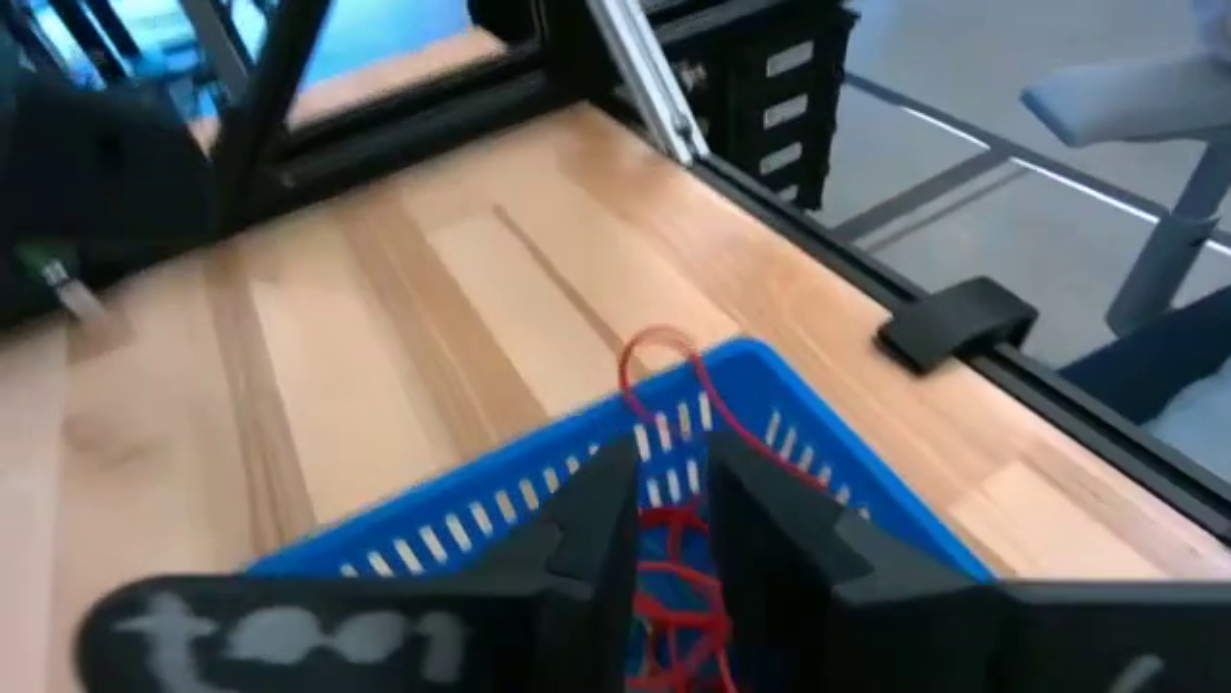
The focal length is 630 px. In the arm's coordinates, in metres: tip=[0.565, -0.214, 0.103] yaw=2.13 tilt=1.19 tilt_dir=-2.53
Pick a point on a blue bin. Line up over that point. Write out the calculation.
Blue bin: pixel (420, 536)
Spot straight below the gripper: (701, 654)
Error right in the picture ≈ -0.070 m
Error up in the picture ≈ 0.022 m
Picture right, in the arm's axes = (cos(yaw), sin(yaw)) = (cos(2.13), sin(2.13)) = (-0.531, 0.848)
Picture up, in the arm's axes = (-sin(yaw), cos(yaw)) = (-0.848, -0.531)
Move = error right × picture right + error up × picture up = -0.070 × (-0.531, 0.848) + 0.022 × (-0.848, -0.531) = (0.019, -0.071) m
Target = tip + move = (0.565, -0.214) + (0.019, -0.071) = (0.584, -0.285) m
Distance to move = √(0.019² + (-0.071)²) = 0.073 m
Lined up before the move (within 0.02 m)? 0.073 ≥ 0.02, so no
